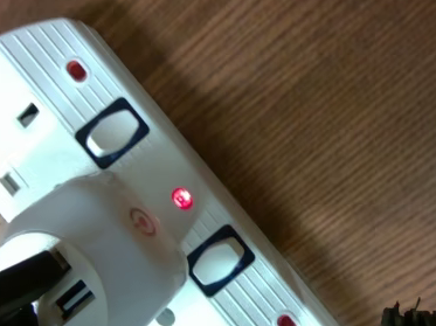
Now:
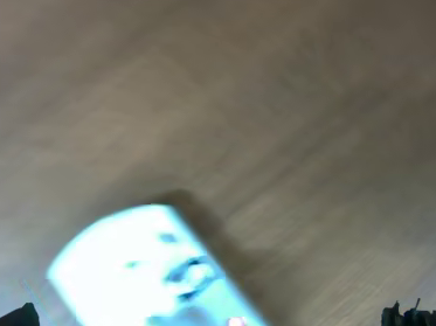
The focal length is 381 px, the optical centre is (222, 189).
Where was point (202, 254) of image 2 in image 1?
[131, 94]
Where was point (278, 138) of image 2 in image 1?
out of view
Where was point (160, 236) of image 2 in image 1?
[65, 67]
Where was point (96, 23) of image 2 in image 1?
out of view
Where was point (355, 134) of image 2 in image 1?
out of view
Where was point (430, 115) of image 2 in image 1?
out of view
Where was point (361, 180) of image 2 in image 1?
out of view
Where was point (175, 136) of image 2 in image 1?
out of view
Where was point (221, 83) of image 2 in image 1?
out of view
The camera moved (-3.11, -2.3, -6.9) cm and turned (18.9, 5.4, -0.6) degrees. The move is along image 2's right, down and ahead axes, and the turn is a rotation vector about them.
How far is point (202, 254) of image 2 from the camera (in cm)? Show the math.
Same point in image 1: (131, 94)
Lens distortion: small
Corrected for the turn = (131, 94) rotated by (-18.9, -5.4, 0.6) degrees = (95, 220)
Shift in x = 95 - 202 = -107 px
Pixels from centre = 95 - 222 = -127 px
Depth = (focal length * move right - pixels from centre * move ahead) / shift = (381 * (-3.11) - (-127) * (-6.9)) / (-107) = (-1184.91 - 876.3) / (-107) = -2061.21 / (-107) = 19.3 cm
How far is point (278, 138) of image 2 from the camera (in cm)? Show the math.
Same point in image 1: out of view, so can't triangulate
Estimated depth ≈ 21.5 cm
